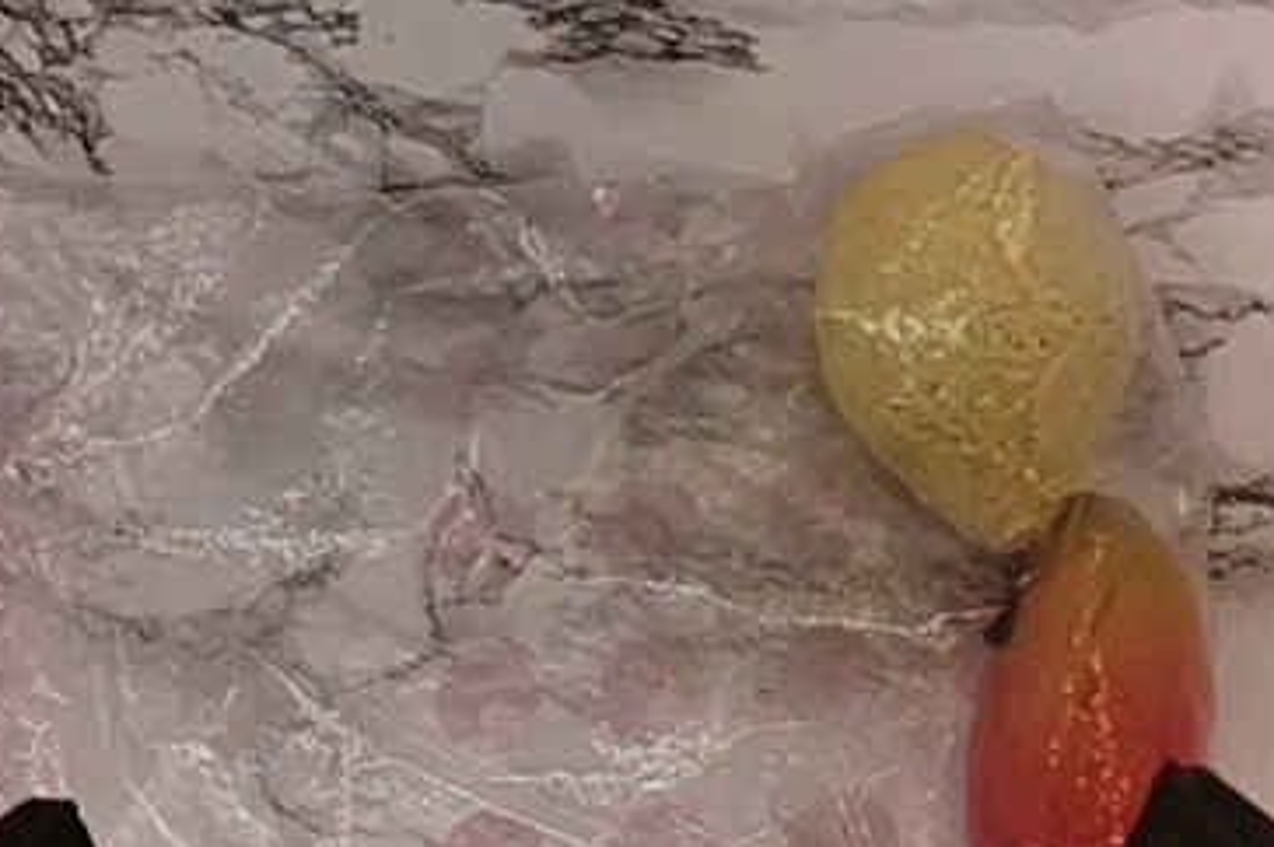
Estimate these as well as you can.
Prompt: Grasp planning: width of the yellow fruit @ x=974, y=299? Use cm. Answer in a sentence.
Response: I'd estimate 7.2 centimetres.

